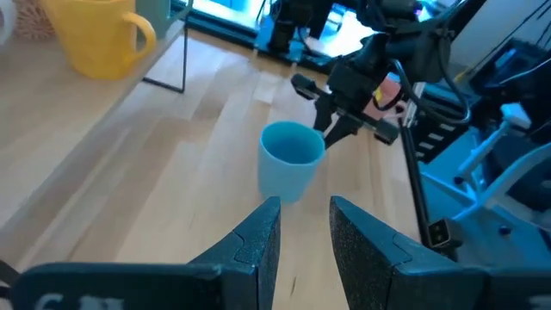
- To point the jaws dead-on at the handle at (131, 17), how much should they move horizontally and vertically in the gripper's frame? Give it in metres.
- The gripper should go 0.168 metres left and 0.096 metres up.
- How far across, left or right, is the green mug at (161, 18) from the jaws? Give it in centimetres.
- That's 17.4 centimetres left.
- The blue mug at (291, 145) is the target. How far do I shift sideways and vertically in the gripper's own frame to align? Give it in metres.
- It's 0.011 metres right and 0.082 metres down.
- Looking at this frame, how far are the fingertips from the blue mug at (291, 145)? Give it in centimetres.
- 34.8 centimetres away.
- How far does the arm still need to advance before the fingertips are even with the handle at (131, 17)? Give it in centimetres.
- Roughly 23.2 centimetres ahead of the tips.
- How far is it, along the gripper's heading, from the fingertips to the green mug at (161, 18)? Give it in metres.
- Around 0.333 metres forward.
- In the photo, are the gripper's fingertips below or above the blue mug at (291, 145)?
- In the photo, the gripper's fingertips are below the blue mug at (291, 145).
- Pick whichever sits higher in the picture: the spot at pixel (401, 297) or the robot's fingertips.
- The robot's fingertips are higher in the picture.
